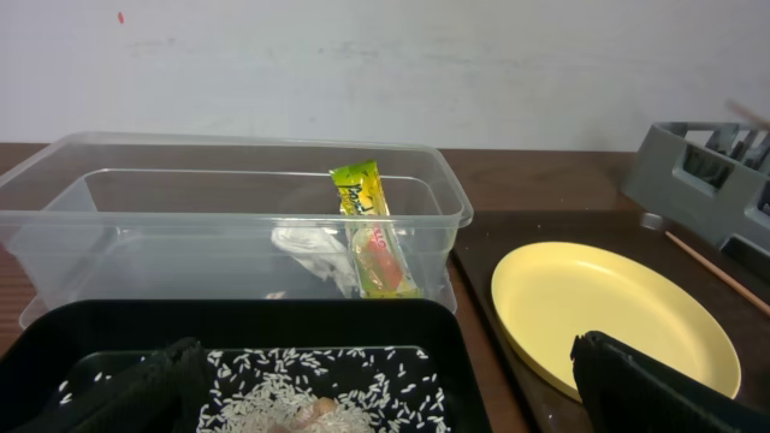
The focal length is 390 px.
Range to the black tray at (92, 337)? Round it. Don't use digits.
Answer:
ten inches
Is the black tray at (92, 337) leftward or rightward of the gripper?
Answer:
left
If you want to line up with the yellow-green plate at (570, 289), is it a left or a right move?
Answer:
right
